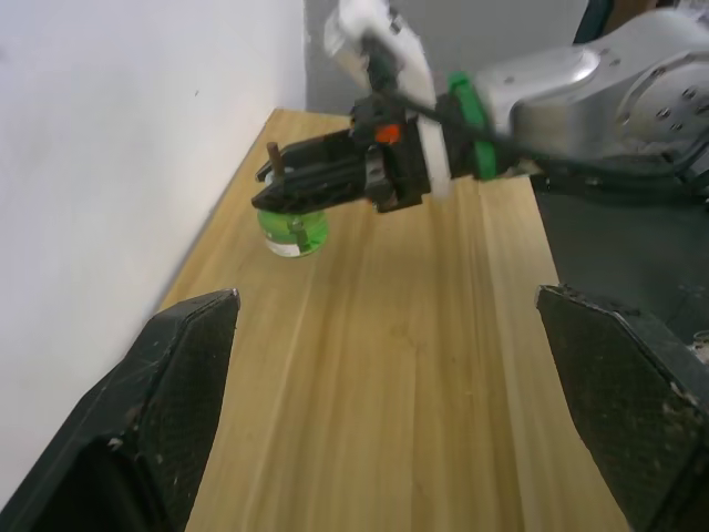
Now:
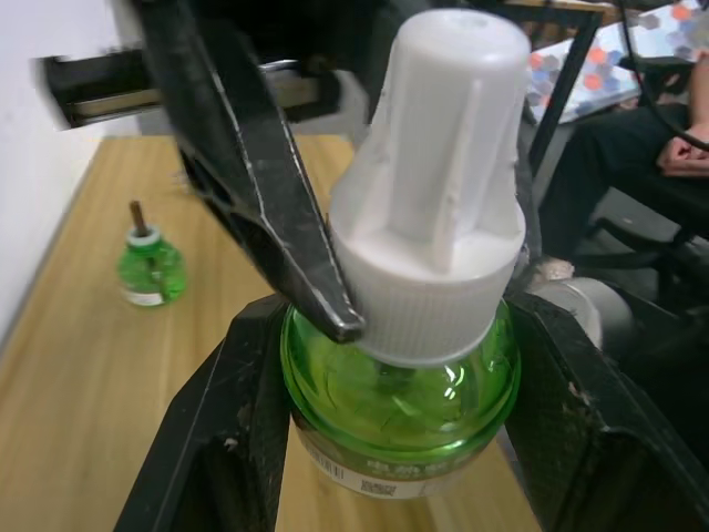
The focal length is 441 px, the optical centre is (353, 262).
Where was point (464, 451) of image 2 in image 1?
moved
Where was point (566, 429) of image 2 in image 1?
on the gripper
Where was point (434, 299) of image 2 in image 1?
out of view
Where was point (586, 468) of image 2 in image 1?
on the gripper
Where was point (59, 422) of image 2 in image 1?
hidden
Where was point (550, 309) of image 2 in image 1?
on the gripper
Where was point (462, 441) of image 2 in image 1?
moved
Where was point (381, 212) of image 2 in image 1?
out of view
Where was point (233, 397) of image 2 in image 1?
on the gripper
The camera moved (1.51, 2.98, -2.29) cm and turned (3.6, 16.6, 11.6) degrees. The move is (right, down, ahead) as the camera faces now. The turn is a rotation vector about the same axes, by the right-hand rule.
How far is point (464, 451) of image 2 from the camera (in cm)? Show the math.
Match in image 1: it moved, so can't triangulate
Estimated depth ≈ 6.9 cm
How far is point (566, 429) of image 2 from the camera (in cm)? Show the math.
Match in image 1: it moves with the camera, so can't triangulate
Estimated depth ≈ 6.4 cm
